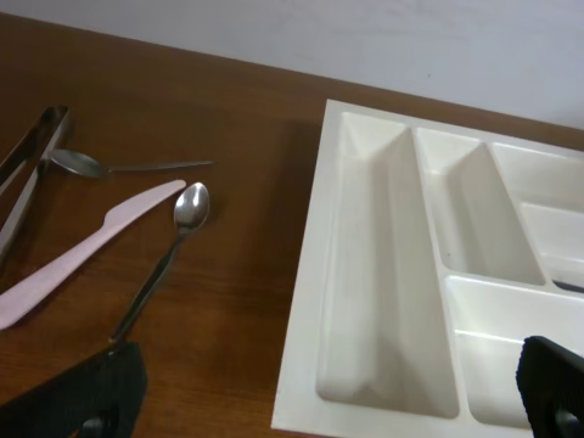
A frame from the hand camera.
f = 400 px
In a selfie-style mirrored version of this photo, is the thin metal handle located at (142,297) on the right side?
Yes.
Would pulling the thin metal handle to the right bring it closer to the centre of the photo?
Yes.
